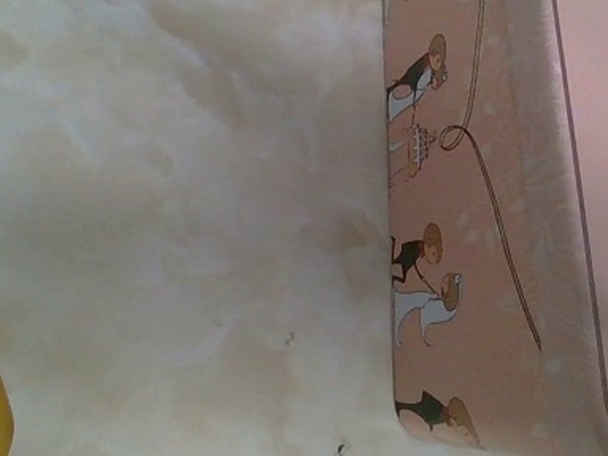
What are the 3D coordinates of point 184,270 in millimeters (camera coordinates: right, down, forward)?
(-35, 13, 189)

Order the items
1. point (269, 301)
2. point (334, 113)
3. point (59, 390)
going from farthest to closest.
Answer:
point (334, 113) → point (269, 301) → point (59, 390)

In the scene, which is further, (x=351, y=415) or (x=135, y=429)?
(x=351, y=415)

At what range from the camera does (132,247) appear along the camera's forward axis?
18.5cm

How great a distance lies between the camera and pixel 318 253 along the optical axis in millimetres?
207

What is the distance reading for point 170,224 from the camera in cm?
19.0

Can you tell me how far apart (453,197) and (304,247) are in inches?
2.01

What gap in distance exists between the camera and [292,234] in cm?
20.5

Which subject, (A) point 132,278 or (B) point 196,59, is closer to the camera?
(A) point 132,278

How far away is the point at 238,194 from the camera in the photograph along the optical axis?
20.1 centimetres

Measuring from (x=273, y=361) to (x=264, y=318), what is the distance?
1.3 cm

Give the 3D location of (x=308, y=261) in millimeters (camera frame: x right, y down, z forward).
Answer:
(2, 11, 205)

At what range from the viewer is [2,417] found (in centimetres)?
9.7

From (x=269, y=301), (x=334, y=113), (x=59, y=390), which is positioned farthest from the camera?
(x=334, y=113)

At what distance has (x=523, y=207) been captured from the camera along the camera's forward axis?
0.503 ft

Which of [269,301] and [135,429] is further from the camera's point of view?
[269,301]

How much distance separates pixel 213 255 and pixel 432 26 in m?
0.104

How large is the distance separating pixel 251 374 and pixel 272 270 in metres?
0.032

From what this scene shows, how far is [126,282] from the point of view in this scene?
0.182m

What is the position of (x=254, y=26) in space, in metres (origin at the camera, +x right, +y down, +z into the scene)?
(-0.017, -0.071, 0.216)

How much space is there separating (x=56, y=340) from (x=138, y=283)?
0.087 ft

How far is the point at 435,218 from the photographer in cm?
19.2

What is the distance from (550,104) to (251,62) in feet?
0.346
